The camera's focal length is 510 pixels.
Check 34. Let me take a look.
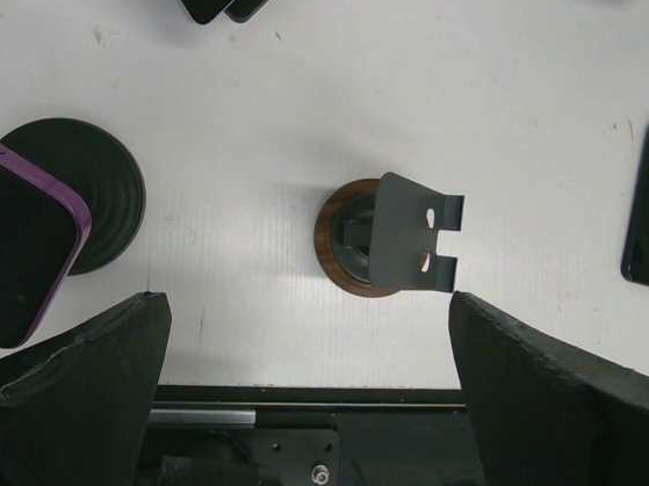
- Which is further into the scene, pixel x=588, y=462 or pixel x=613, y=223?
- Pixel x=613, y=223.
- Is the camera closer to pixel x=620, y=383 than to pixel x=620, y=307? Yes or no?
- Yes.
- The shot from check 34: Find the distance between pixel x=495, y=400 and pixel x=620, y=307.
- 40.4 centimeters.
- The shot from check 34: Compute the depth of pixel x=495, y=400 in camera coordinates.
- 11.2 centimeters.
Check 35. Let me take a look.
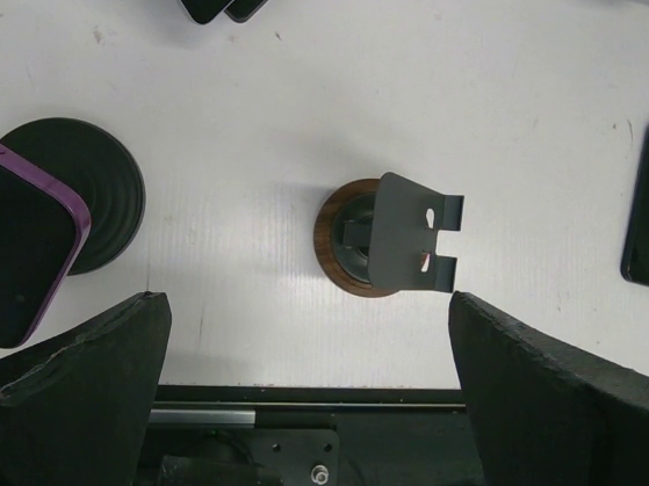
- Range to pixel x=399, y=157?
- 41.0 centimeters.
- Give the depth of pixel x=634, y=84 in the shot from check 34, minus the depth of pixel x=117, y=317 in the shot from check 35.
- 33.7 centimeters.
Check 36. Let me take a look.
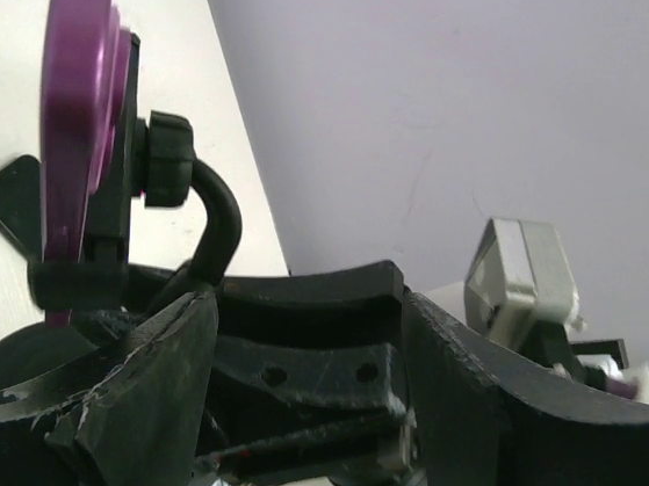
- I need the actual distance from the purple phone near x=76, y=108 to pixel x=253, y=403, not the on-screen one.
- 12.4 centimeters.
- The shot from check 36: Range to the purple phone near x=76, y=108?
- 9.5 centimeters.
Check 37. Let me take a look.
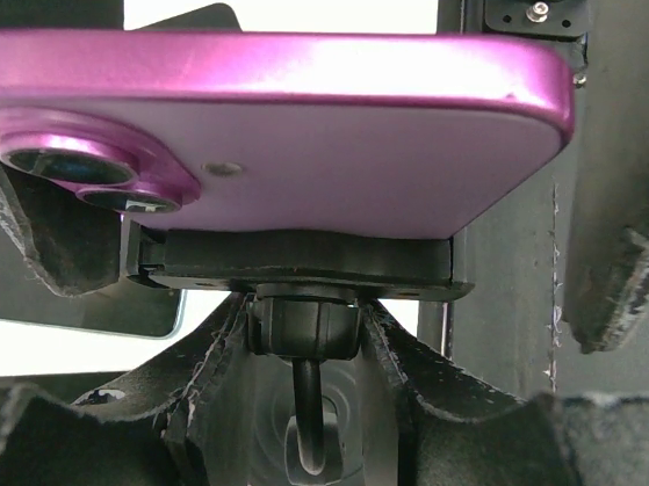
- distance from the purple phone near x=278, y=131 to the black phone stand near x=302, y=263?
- 4.6 centimeters.
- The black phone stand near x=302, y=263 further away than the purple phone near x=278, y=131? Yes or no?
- Yes.
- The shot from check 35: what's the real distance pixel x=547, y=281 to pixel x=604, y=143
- 13.3 centimeters.
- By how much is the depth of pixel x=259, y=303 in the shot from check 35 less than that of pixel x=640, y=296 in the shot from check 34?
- 6.4 centimeters.
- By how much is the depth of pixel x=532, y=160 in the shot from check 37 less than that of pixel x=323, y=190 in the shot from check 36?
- 73.5 centimeters.
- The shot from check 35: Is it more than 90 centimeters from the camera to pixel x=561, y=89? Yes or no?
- No.
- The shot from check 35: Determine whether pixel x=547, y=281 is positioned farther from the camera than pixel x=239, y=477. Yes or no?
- Yes.
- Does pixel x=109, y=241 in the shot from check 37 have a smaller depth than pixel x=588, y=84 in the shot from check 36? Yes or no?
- Yes.
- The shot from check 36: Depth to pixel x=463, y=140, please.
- 69.5 centimeters.
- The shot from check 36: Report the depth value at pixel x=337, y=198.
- 79.2 centimeters.
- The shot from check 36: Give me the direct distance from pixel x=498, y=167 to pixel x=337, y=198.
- 24.2 centimeters.
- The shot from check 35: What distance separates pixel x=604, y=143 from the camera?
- 44.7 centimeters.
